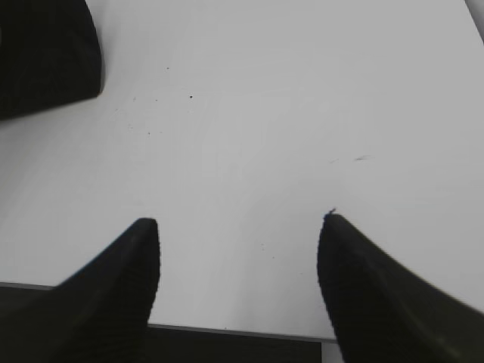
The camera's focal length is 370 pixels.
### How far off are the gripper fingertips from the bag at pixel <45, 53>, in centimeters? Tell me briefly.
The straight-line distance between the gripper tips and the bag at pixel <45, 53> is 38.4 centimeters.

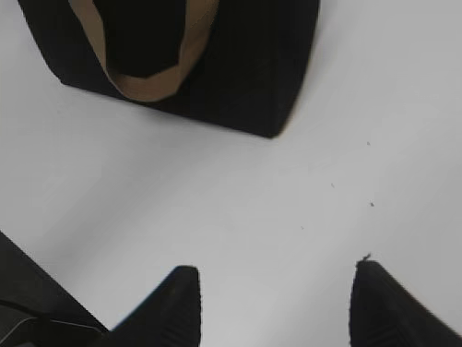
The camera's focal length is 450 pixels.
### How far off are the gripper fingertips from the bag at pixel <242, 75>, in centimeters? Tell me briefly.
The straight-line distance between the gripper tips and the bag at pixel <242, 75> is 29.6 centimeters.

